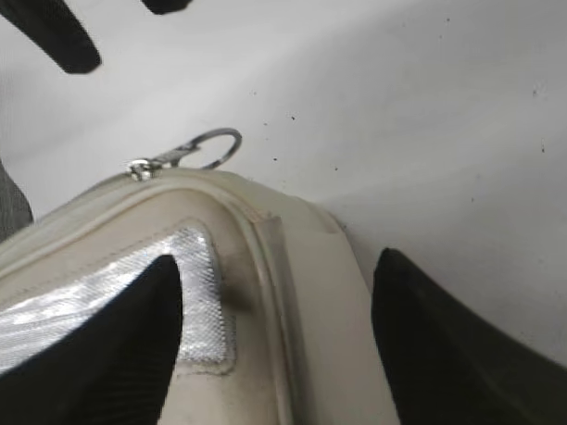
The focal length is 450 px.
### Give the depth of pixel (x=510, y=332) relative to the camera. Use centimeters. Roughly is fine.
23 centimeters

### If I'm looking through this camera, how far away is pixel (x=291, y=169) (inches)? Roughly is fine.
11 inches

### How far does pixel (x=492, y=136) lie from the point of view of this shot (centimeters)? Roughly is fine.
24 centimeters

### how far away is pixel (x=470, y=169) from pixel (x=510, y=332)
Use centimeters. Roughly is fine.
9 centimeters

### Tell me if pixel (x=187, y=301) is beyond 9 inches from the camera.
No

